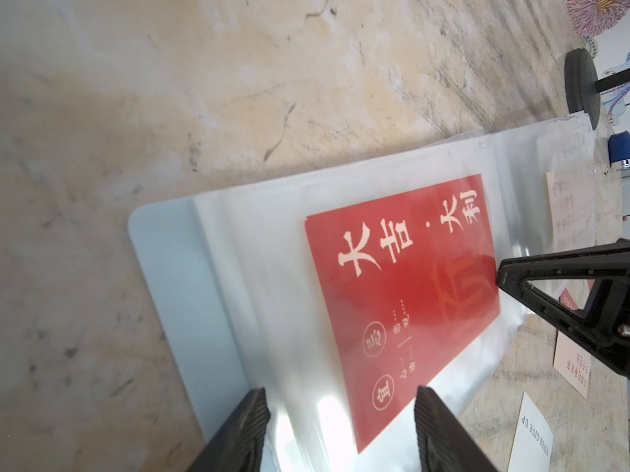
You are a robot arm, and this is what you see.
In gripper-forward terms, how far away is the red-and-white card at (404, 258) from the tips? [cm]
5.3

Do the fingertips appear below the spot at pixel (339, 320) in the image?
yes

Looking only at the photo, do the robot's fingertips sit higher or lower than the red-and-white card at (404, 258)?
lower

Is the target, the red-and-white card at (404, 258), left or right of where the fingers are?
right

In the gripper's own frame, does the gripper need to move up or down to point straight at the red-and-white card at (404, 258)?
up

